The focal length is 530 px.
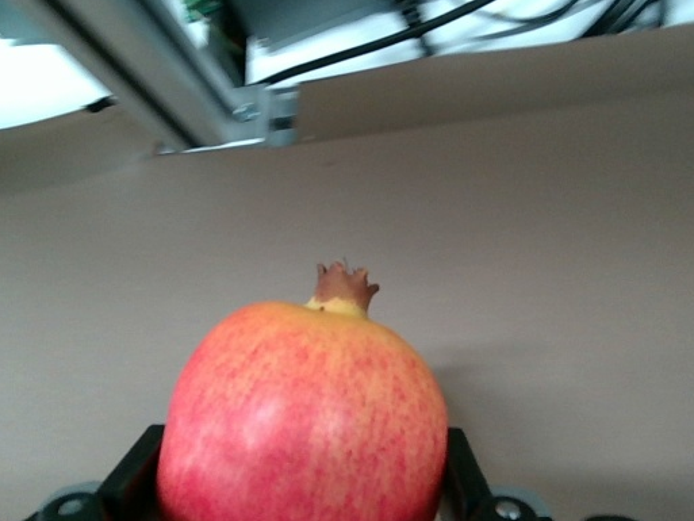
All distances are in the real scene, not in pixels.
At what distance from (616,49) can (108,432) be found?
13.06 inches

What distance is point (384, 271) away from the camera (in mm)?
263

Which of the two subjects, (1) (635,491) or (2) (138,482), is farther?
(1) (635,491)

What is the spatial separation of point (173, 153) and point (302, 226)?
10.0 cm

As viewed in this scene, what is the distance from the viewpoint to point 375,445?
0.111 metres

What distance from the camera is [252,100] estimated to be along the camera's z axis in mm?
305

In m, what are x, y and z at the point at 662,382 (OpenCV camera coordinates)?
(0.132, 0.051, 0.219)

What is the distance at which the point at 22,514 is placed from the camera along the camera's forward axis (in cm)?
26.8

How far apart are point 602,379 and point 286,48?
261mm

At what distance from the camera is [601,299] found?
23.5 cm

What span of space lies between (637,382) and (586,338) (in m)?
0.026

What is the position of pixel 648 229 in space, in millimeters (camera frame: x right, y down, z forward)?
(139, -14, 239)

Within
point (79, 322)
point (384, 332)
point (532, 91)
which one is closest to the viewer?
point (384, 332)

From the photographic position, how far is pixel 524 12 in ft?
0.976

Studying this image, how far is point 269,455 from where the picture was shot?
10.6 cm

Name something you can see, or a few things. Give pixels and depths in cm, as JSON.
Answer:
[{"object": "pomegranate", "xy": [302, 436], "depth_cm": 10.7}]

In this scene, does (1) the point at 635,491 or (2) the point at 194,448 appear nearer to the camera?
(2) the point at 194,448

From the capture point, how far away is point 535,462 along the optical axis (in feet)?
0.724
